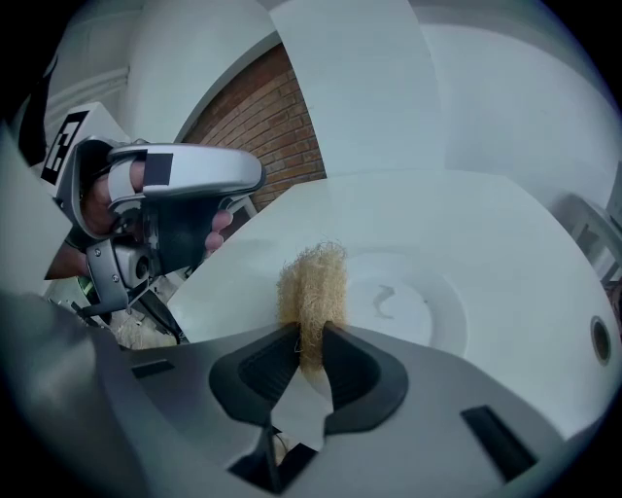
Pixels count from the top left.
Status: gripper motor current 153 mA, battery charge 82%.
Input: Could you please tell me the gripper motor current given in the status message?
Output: The gripper motor current is 153 mA.
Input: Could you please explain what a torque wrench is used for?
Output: A torque wrench is used to tighten nuts and bolts to a specific torque.
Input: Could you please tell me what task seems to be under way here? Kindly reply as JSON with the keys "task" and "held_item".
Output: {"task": "apparently cleaning a plate", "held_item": "tan fibrous scrubber"}
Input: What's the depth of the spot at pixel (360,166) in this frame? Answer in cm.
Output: 44.2 cm or so.
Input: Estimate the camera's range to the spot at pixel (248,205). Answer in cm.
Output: 100.2 cm, roughly.
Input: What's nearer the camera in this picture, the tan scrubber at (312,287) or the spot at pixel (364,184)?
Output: The tan scrubber at (312,287).
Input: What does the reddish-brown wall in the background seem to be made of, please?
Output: Brick, it appears.
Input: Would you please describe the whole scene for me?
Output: A gripper with dark fingertips holds a tan, fibrous pad over a white table, next to a round white dish with a squiggly mark on it. On the left, a hand holds another grey gripping device. White surfaces and part of a brick wall can be seen in the background.
